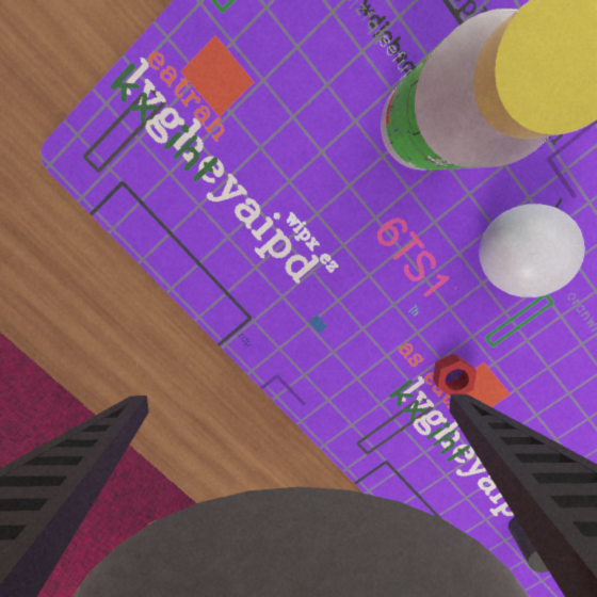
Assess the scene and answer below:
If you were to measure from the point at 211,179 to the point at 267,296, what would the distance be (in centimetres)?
6.6

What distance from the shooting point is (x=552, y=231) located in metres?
0.180

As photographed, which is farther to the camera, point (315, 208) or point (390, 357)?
point (390, 357)

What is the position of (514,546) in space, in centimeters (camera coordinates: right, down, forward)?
(13.7, 15.7, 27.3)

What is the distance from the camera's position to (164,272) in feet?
0.751

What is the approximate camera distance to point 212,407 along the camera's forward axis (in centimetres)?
25.4

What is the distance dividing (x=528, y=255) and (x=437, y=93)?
3.58 inches

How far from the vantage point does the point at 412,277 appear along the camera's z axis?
0.227 m

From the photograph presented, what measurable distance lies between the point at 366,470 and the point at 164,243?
176 mm

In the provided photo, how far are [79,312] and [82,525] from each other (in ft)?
1.281

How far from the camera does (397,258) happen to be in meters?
0.224

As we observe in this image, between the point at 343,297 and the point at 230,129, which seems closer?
the point at 230,129

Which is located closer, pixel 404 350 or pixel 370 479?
pixel 404 350

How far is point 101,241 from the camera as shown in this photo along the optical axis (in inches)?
8.98

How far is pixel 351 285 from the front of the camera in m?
0.229

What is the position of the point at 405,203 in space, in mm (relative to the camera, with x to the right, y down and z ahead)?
(54, -48, 216)

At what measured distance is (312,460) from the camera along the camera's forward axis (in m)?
0.262
